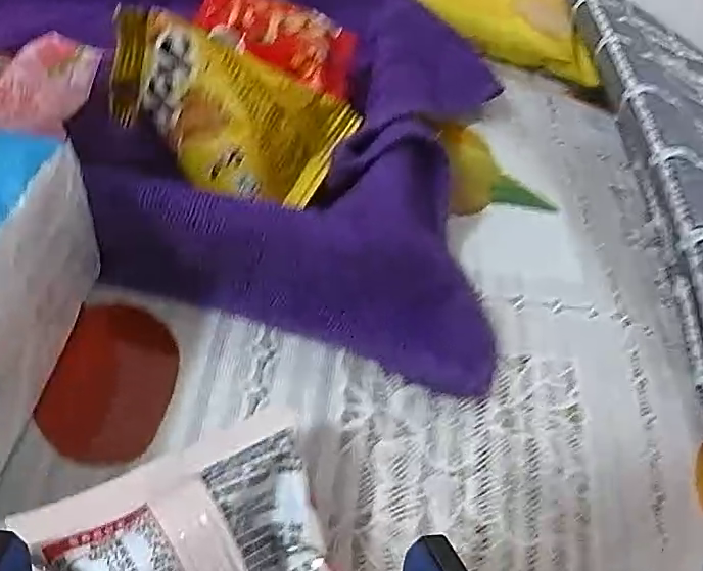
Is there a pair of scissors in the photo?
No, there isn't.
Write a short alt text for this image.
Snack packets on a purple cloth
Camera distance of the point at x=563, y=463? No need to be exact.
7 in
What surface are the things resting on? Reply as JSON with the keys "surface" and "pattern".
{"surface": "a table-like surface with a whitish covering", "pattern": "lace-like print with colourful shapes"}
